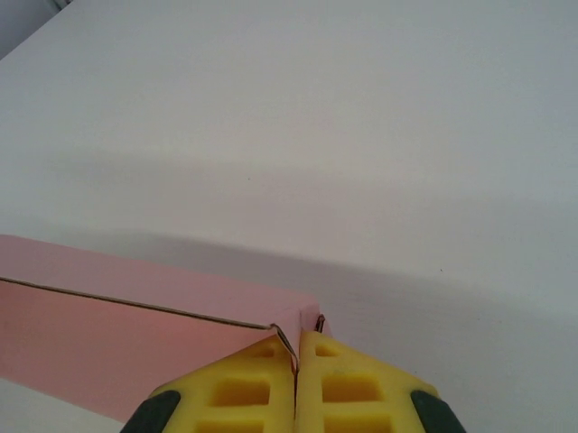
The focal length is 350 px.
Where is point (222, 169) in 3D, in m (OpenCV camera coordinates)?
(-0.057, -0.039, 0.294)

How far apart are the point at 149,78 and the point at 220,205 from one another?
237 millimetres

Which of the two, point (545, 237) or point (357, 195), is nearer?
point (545, 237)

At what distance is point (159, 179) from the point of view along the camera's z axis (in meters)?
0.305

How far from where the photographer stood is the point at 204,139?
1.061 feet

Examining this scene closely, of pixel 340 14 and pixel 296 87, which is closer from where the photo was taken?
pixel 296 87

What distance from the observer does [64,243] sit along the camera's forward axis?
28.6cm

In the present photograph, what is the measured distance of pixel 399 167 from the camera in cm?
25.4

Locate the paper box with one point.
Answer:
[136,335]

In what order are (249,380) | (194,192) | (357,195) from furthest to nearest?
(194,192) > (357,195) > (249,380)

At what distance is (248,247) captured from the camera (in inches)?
9.57

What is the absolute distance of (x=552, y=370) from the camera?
0.164 m

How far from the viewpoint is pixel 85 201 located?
12.18 inches

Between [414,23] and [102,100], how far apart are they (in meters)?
0.357

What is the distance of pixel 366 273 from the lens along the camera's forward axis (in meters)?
0.213

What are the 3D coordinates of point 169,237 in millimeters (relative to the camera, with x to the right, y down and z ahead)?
(-91, 16, 264)

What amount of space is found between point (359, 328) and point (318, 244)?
61 millimetres

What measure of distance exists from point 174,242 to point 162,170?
0.083 metres
